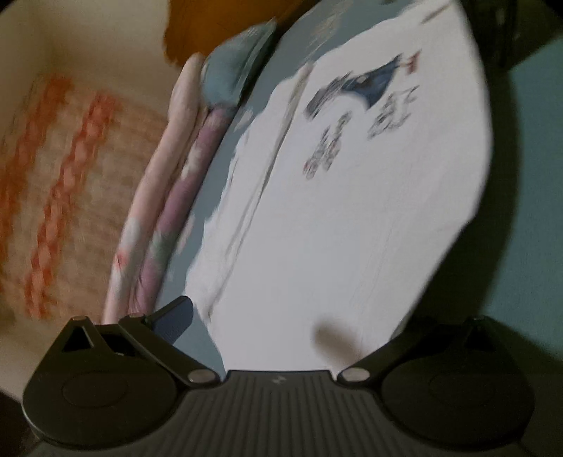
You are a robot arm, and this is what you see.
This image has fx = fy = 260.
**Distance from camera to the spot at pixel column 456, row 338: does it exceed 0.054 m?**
yep

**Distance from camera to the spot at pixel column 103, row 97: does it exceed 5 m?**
nope

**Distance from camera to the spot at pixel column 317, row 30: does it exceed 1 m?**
nope

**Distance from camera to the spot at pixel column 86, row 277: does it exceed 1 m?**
yep

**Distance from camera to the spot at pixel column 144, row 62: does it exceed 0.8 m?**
yep

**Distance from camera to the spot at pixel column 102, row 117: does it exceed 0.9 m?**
yep

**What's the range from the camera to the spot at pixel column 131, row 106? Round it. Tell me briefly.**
Approximately 2.0 m.

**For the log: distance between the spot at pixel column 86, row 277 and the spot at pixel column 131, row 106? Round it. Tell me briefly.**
Roughly 1.7 m.

